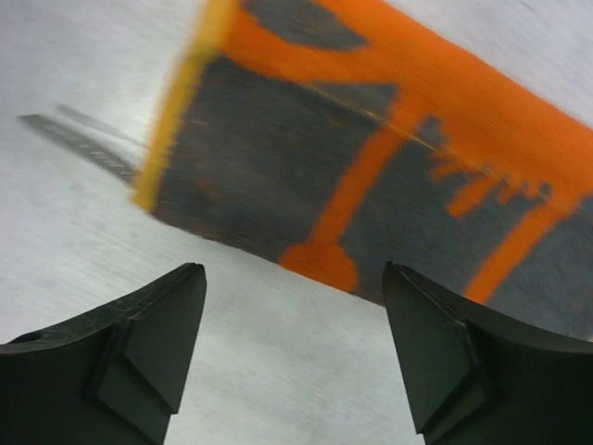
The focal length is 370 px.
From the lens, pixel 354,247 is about 18 centimetres away.
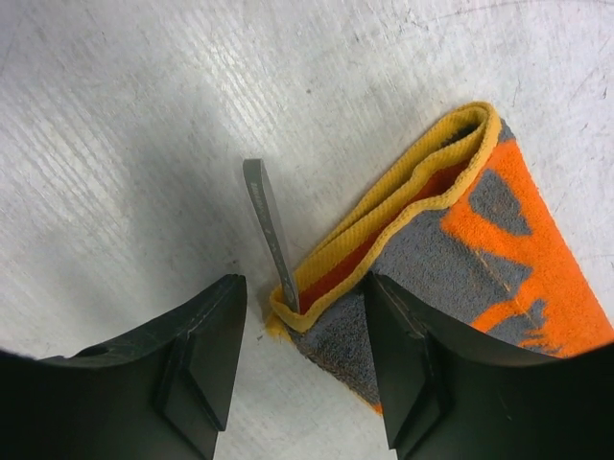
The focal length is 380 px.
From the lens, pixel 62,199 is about 13 centimetres away.
